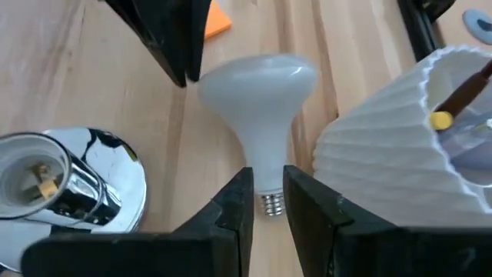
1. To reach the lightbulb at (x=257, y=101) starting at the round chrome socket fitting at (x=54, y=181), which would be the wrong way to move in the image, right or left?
left
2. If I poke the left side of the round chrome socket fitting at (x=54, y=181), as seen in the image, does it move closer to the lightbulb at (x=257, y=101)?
yes
